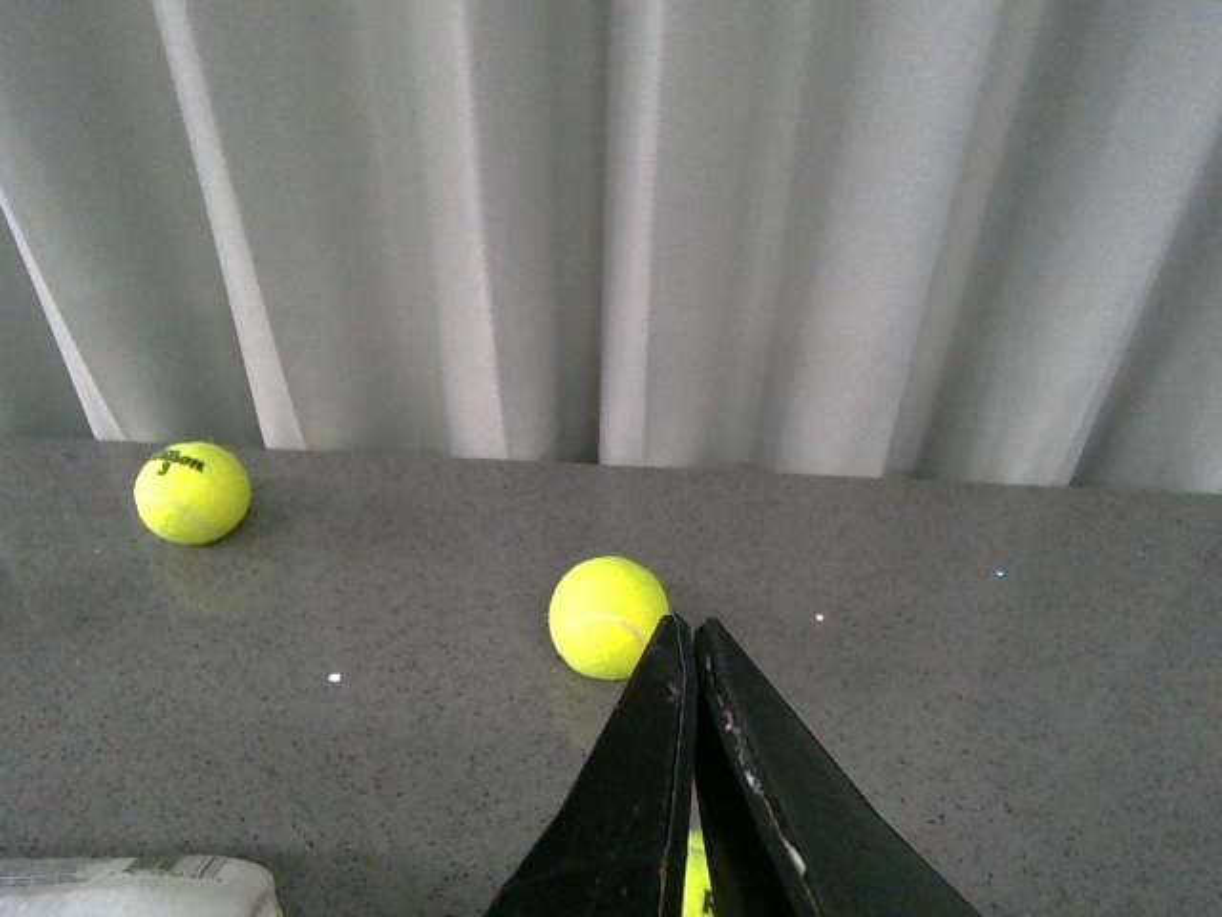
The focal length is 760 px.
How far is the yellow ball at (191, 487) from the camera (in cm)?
50.7
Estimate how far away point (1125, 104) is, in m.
0.481
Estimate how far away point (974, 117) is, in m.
0.472
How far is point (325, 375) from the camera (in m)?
0.604
